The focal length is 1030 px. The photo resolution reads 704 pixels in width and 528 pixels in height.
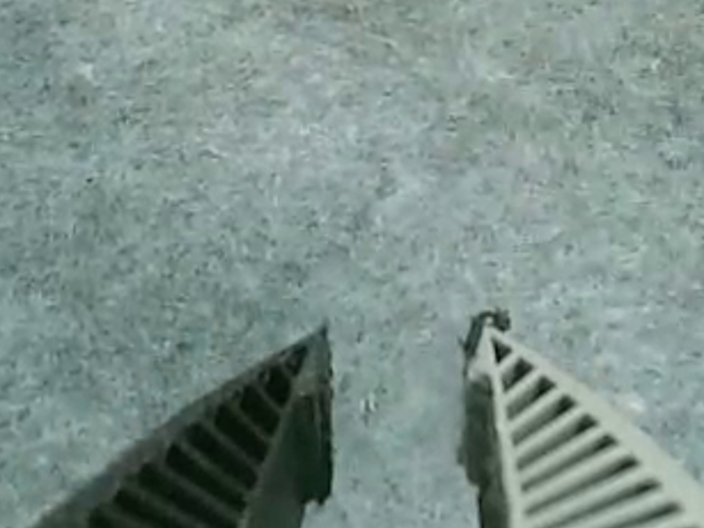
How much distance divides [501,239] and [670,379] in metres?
0.042

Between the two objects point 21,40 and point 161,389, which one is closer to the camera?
point 161,389

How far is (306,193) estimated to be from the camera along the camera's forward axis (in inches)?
8.51

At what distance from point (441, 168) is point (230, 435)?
11.0 cm

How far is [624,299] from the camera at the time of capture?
197 millimetres

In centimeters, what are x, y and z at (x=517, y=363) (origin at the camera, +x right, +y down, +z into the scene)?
(2.0, 1.2, 12.7)

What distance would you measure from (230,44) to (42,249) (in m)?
0.062

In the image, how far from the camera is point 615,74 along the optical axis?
21.8 centimetres

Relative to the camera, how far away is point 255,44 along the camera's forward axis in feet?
0.770

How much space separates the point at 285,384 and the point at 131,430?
83mm

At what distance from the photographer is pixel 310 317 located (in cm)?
20.4

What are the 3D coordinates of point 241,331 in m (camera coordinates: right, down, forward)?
(-0.022, 0.013, 0.205)

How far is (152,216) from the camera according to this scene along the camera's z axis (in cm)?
21.9

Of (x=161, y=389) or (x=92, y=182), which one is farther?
(x=92, y=182)

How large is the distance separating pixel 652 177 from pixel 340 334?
70mm

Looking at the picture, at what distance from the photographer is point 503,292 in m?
0.201

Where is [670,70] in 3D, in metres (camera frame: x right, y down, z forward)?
(0.068, -0.041, 0.217)

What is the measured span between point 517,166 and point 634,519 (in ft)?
0.408

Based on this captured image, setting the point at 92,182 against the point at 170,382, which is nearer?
the point at 170,382

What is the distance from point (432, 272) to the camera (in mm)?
205

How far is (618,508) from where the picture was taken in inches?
3.83
